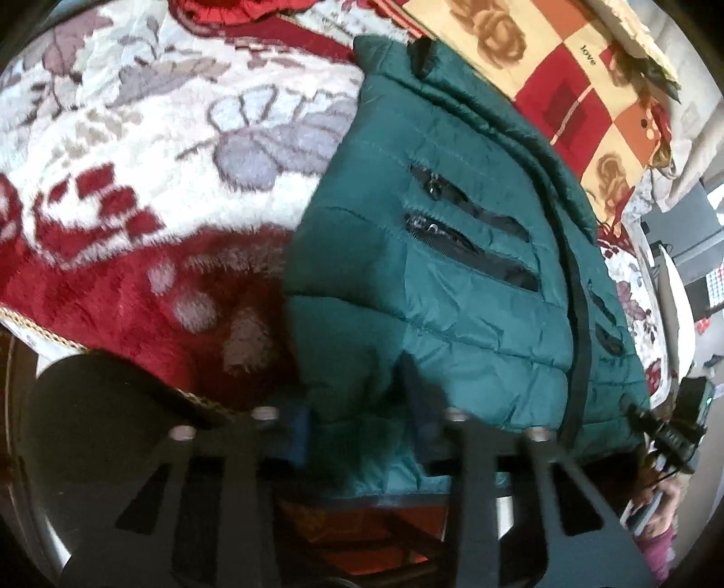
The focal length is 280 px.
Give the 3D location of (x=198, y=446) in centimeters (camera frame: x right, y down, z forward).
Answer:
(-4.5, 4.2, 6.1)

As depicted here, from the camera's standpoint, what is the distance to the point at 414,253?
0.432 feet

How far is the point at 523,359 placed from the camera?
14.0 cm

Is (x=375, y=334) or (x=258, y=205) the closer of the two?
(x=375, y=334)

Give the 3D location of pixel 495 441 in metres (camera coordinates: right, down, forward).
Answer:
(0.038, 0.040, 0.064)

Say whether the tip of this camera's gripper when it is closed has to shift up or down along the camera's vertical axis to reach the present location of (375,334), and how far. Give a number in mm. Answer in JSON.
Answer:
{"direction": "up", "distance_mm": 20}

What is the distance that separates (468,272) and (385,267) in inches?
2.09

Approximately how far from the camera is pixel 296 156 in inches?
6.03

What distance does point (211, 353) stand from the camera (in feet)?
0.377

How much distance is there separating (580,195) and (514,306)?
351 mm

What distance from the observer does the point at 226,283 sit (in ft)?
0.398

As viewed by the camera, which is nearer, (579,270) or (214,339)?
(214,339)

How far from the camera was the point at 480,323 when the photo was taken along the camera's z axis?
5.29 inches

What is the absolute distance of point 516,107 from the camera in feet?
1.258

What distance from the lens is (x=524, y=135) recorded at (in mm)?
242

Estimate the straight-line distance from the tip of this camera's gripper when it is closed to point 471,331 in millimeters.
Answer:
59

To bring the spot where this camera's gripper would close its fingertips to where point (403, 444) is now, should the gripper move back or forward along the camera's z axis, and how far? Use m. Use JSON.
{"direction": "back", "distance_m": 0.023}

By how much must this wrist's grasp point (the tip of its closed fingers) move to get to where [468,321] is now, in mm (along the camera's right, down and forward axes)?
(55, -22, 1)

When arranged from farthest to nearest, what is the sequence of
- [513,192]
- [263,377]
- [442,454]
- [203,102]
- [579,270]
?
[579,270] → [513,192] → [203,102] → [263,377] → [442,454]

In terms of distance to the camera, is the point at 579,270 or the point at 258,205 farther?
the point at 579,270

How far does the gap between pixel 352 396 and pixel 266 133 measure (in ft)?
0.546

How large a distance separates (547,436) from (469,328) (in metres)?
0.075

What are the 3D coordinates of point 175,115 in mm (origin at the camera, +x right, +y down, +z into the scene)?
(-131, -130, 136)

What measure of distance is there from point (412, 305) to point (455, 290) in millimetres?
30

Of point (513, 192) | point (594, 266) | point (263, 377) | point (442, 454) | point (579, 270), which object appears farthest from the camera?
point (594, 266)

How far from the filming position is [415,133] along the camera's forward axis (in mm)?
166

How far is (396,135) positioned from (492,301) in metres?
0.116
